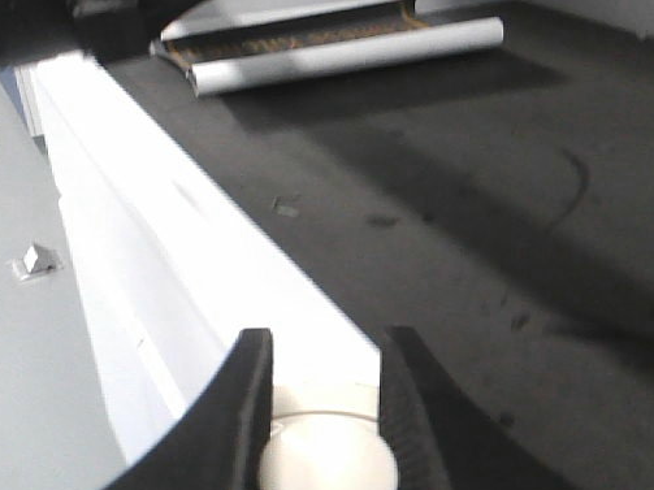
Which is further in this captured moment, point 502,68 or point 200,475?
point 502,68

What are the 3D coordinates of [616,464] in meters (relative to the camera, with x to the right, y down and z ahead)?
(0.134, 0.102, 0.308)

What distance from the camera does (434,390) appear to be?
87mm

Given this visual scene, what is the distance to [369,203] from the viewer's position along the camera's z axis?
506 millimetres

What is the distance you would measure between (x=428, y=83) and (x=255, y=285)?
434mm

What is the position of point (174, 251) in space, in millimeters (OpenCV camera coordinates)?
(-103, 4, 441)

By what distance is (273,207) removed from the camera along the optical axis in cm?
49.6

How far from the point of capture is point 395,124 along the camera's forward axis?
0.648 metres

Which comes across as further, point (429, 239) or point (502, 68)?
point (502, 68)

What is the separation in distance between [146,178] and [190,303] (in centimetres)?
13.3

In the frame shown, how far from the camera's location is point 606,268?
447 mm

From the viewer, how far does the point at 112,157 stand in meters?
0.547

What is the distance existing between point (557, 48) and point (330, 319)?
26.67 inches

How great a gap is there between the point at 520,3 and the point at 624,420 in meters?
0.956

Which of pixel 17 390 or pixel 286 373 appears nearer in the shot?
pixel 286 373

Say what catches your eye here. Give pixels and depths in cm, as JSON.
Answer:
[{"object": "white roll", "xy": [350, 56], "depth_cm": 72.5}, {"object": "jar", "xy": [327, 486], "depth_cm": 7.5}]

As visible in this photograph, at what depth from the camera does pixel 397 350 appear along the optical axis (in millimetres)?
100

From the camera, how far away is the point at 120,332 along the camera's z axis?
0.753 metres
